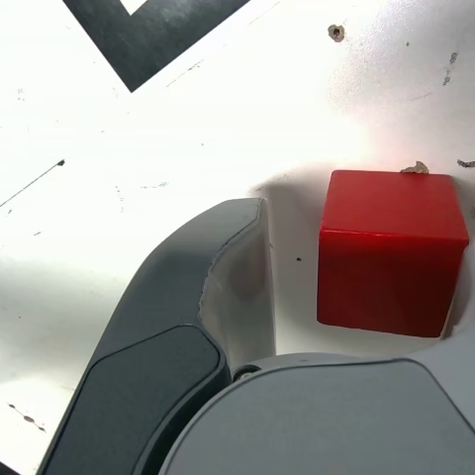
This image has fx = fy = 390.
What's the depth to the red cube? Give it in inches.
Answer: 4.2 in
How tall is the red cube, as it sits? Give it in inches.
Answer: 1.7 in
